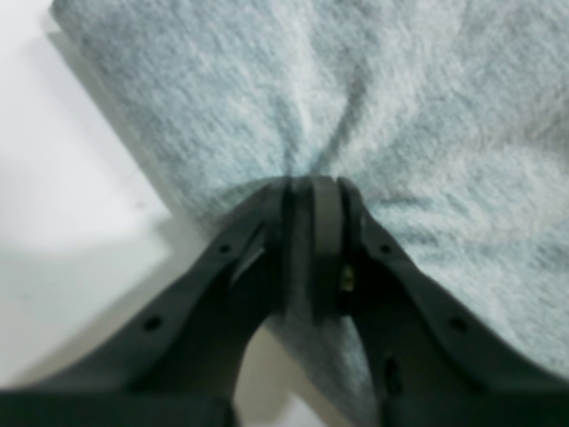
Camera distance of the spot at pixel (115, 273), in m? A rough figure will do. 0.12 m.
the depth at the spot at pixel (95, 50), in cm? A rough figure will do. 11 cm.
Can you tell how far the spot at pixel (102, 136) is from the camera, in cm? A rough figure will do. 11 cm.
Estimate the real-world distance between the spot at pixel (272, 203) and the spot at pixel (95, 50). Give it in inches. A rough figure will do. 3 in.
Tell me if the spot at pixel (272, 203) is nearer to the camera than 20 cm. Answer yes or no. Yes.
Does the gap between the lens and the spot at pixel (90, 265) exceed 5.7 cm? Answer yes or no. Yes.
